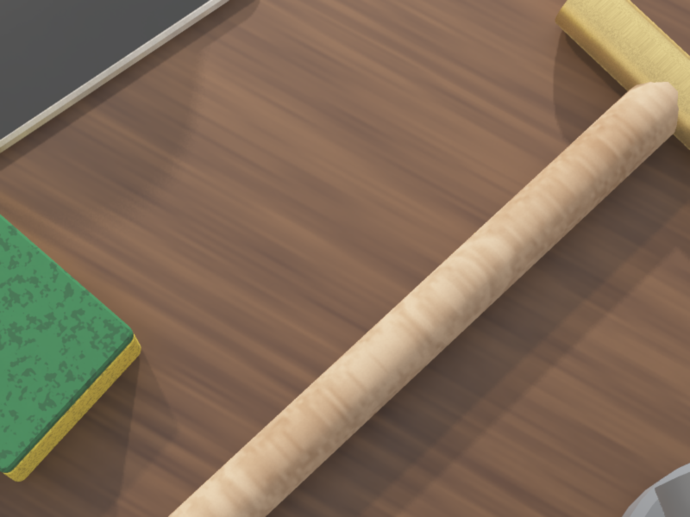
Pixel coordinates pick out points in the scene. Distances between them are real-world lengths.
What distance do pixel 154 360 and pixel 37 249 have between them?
2.53 inches

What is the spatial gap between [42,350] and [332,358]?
11.3 cm

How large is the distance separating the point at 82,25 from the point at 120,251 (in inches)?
3.79

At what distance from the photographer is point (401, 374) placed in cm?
60.3

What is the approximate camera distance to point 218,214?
64.1cm

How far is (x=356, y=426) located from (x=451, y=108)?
0.142 meters

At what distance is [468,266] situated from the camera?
24.03 inches

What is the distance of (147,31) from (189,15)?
19 millimetres

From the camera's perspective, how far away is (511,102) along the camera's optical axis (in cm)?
65.5

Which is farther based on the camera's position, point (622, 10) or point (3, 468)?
point (622, 10)

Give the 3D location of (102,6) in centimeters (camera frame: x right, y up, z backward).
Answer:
(-10.0, 10.4, -65.6)

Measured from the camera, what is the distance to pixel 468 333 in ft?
2.065

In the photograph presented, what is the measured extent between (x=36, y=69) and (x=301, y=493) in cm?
20.3

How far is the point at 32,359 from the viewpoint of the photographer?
593 mm

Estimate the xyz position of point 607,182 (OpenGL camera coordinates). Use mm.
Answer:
(103, 30, -625)

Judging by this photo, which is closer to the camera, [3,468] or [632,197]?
[3,468]

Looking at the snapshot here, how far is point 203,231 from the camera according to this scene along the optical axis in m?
0.640

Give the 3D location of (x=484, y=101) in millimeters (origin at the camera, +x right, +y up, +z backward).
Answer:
(57, 65, -655)

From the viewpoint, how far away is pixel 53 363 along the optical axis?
593mm

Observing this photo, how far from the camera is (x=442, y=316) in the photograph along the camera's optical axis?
0.606 meters
